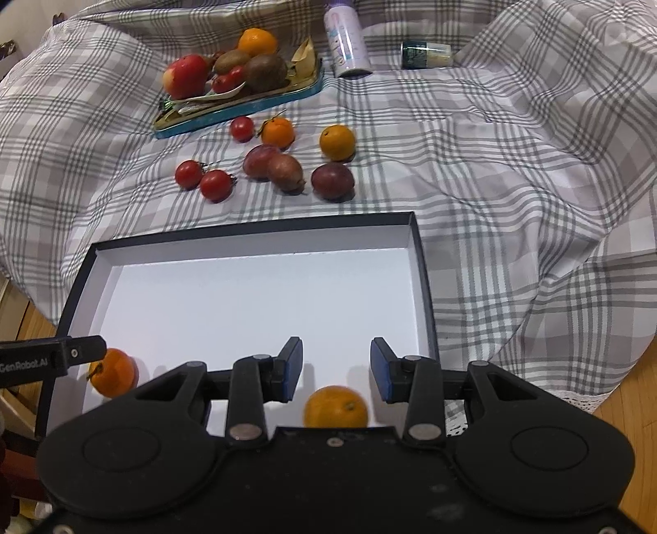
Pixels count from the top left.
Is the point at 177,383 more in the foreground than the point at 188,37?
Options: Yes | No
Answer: Yes
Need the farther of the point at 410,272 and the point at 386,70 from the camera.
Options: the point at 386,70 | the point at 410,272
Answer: the point at 386,70
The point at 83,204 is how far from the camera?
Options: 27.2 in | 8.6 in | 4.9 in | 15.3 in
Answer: 15.3 in
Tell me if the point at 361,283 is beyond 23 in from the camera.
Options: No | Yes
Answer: No
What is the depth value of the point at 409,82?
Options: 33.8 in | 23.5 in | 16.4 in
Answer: 16.4 in
